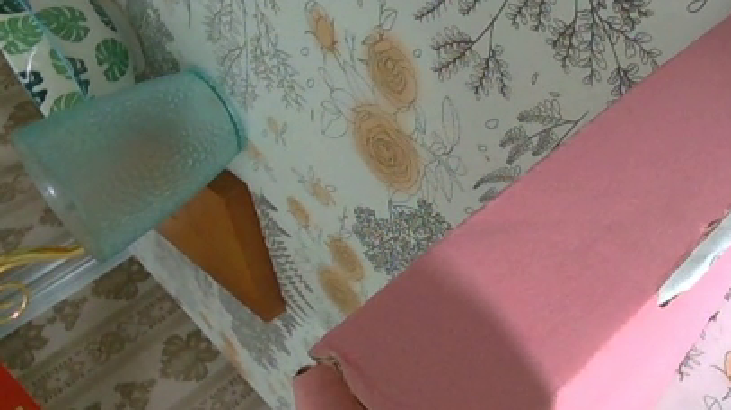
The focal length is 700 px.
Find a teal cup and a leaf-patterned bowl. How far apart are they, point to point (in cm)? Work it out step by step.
Teal cup: at (115, 160), depth: about 33.3 cm
Leaf-patterned bowl: at (67, 40), depth: about 37.2 cm
Gap across the image: about 8.1 cm
Depth gap = 37.2 - 33.3 = 3.9 cm
Total distance = sqrt(gap across the image^2 + depth gap^2) = sqrt(8.1^2 + 3.9^2) = 9.0 cm
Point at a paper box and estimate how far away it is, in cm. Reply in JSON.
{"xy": [527, 344], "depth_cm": 9.7}
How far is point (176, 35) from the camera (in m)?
0.381
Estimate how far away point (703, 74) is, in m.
0.134
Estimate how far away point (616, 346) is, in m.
0.106
